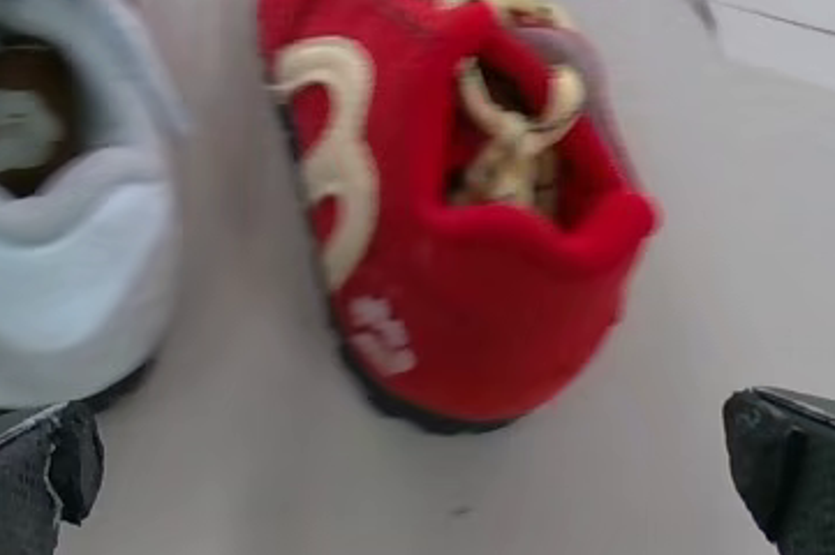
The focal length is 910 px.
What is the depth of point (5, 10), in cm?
17.2
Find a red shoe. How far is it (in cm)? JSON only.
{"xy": [482, 223], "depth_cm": 17.2}
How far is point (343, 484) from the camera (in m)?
0.19
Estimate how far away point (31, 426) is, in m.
0.09
